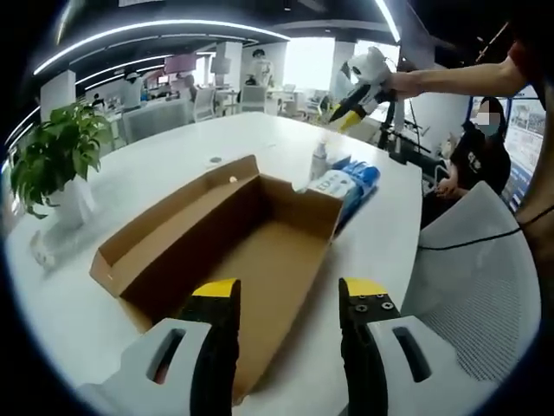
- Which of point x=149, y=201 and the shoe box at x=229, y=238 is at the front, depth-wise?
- the shoe box at x=229, y=238
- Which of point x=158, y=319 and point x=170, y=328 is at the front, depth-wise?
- point x=170, y=328
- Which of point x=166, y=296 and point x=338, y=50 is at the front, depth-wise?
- point x=166, y=296
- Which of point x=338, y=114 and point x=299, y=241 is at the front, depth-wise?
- point x=299, y=241
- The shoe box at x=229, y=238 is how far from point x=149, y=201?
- 25.9 centimetres
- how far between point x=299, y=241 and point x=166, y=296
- 23.0 centimetres
